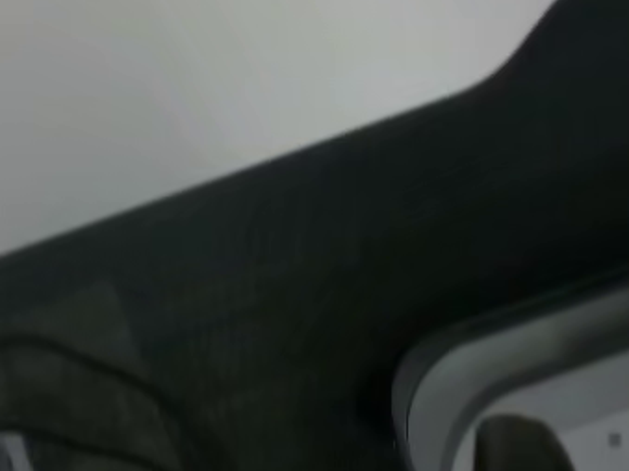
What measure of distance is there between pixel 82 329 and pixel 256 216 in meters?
0.243

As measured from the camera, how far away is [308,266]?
1.342m

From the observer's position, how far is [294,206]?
1337mm

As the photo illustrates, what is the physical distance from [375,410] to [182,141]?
976 millimetres

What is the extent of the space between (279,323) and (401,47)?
3.074 ft

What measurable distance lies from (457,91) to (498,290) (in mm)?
963

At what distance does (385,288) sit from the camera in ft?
4.439

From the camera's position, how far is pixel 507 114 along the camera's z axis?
4.466 ft

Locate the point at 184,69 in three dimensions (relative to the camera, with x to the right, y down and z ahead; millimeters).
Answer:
(-48, -62, 419)

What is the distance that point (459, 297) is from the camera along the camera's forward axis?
1.364 m

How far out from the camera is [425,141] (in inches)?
53.23

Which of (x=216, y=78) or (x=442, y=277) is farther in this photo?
(x=442, y=277)

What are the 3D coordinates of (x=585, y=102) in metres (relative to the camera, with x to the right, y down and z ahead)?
(0.323, -0.158, 1.369)

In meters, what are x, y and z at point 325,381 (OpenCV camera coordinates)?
(0.013, 0.174, 1.351)

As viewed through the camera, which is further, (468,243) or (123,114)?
(468,243)

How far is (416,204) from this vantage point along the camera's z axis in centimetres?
135.4

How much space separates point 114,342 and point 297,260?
0.774ft

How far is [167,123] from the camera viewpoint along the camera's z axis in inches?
16.54

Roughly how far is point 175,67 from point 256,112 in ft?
0.112

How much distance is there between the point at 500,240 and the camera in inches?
53.80

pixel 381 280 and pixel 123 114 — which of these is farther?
pixel 381 280
